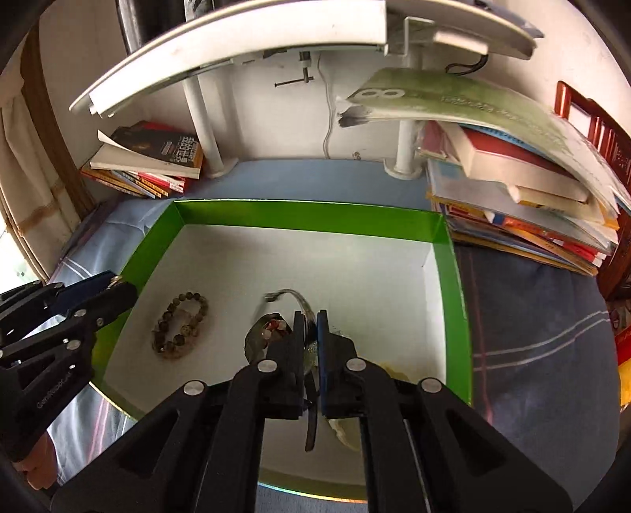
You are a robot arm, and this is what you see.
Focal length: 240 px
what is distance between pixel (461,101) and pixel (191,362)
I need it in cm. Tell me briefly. Straight-line distance, pixel (461,101) to pixel (191,362): 31.8 cm.
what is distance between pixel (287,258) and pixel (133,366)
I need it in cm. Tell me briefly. Straight-line distance, pixel (287,258) to pixel (133,366): 19.7 cm.
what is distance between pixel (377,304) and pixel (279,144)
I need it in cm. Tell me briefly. Straight-line distance, pixel (377,304) to pixel (279,144): 36.6 cm.
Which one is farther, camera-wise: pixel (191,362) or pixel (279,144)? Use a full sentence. Of the two, pixel (191,362) and pixel (279,144), the farther is pixel (279,144).
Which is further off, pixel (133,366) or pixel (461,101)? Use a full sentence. Between pixel (461,101) and pixel (133,366), the one that lies farther from the camera is pixel (133,366).
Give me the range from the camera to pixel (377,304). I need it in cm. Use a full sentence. The depth of pixel (377,304) is 21.2 cm.
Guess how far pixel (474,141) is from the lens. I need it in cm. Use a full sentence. Pixel (474,141) is at a depth of 14.2 cm.
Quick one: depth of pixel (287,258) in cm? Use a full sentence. The distance from the camera to pixel (287,258) is 25.0 cm.
